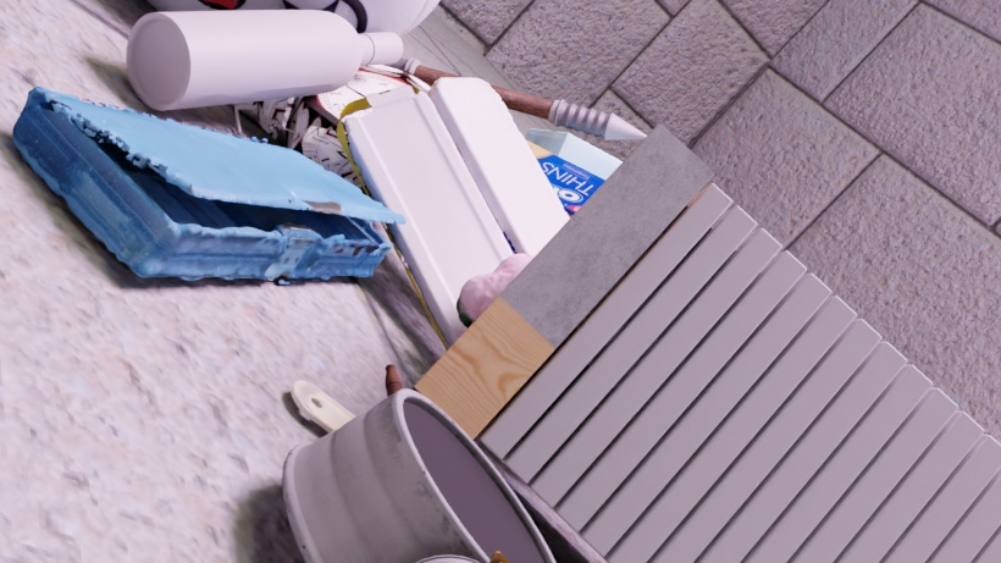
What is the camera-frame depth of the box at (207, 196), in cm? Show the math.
Opposite edges: (14, 127), (399, 221)
Actual size across the view ≈ 18.9 cm
Size in the image = √((399 − 14)² + (221 − 127)²) = 396 px
Focal length ≈ 1120 px
Depth = focal length × actual size / size in the image = 1120 × 18.9 / 396 = 53.5 cm
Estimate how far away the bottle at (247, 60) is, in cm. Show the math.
Opposite edges: (125, 62), (402, 57)
Actual size across the view ≈ 16.6 cm
Size in the image = √((402 − 125)² + (62 − 57)²) = 277 px
Depth = focal length × actual size / size in the image = 1120 × 16.6 / 277 = 67.1 cm
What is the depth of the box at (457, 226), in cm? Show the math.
Opposite edges: (349, 116), (459, 336)
Actual size across the view ≈ 14.6 cm
Size in the image = √((459 − 349)² + (336 − 116)²) = 246 px
Depth = focal length × actual size / size in the image = 1120 × 14.6 / 246 = 66.5 cm
